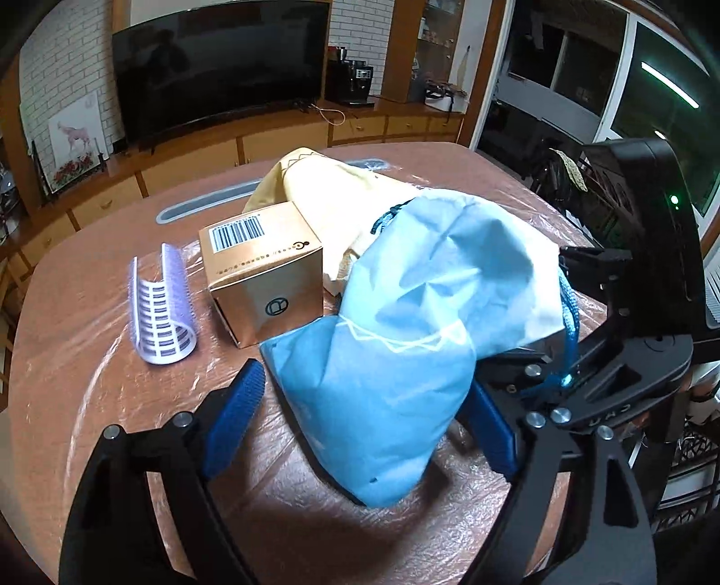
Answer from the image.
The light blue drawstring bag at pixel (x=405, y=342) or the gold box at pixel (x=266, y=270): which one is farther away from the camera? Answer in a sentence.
The more distant is the gold box.
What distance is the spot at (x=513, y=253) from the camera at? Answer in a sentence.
It's about 7.8 centimetres away.
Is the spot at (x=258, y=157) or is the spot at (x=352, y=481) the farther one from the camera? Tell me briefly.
Probably the spot at (x=258, y=157).
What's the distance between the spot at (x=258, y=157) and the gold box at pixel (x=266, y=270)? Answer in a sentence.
I get 155.7 centimetres.
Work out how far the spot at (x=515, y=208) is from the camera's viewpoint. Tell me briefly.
Approximately 29.5 centimetres.
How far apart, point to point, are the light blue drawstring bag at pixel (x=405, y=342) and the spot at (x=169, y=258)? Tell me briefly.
~14.9 centimetres
